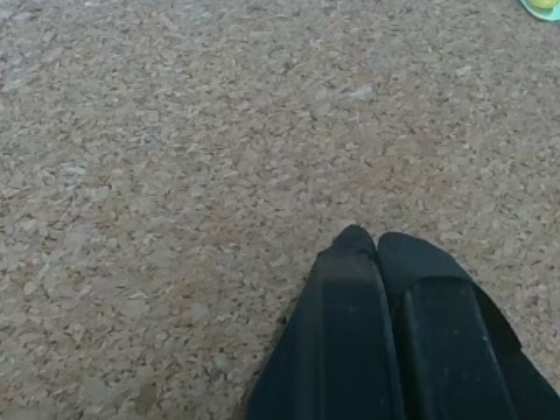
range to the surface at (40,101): 12.8 cm
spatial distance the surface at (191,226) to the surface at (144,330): 2.0 cm
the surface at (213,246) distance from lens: 10.9 cm
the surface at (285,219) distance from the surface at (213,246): 1.3 cm
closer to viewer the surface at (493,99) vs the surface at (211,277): The surface at (211,277)
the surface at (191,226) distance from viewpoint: 11.1 cm
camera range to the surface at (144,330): 9.9 cm
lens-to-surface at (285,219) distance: 11.3 cm
